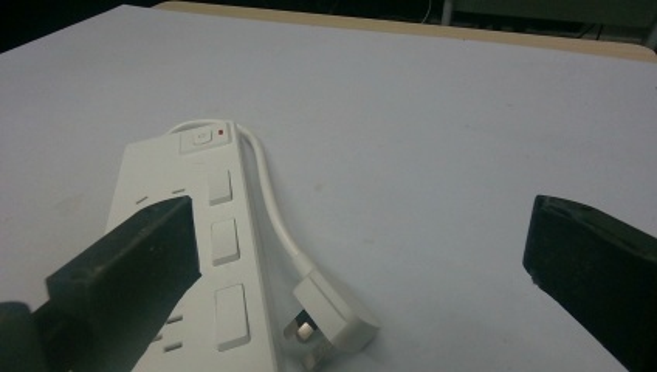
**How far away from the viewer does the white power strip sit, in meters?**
0.149 metres

